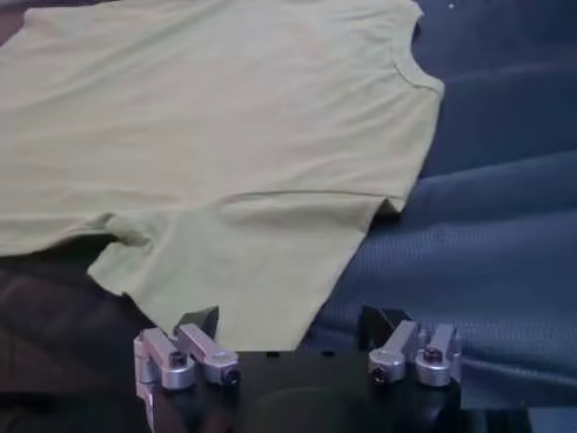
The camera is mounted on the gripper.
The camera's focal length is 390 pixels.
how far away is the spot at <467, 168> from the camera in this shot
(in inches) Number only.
11.8
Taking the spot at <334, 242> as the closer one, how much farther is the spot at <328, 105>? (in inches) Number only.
4.0
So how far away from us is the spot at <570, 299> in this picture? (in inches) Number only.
8.9
